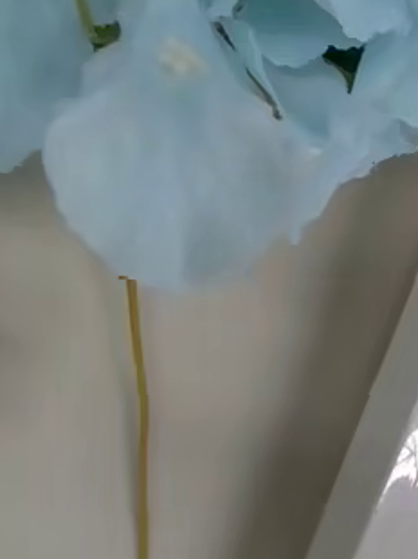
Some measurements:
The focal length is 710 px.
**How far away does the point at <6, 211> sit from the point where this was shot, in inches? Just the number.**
8.4

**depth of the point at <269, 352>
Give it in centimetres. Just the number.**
25.0

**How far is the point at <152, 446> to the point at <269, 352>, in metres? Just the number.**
0.054

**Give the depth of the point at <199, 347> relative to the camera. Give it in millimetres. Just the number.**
245

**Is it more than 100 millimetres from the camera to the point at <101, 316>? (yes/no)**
yes

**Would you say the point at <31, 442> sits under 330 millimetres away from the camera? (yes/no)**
yes

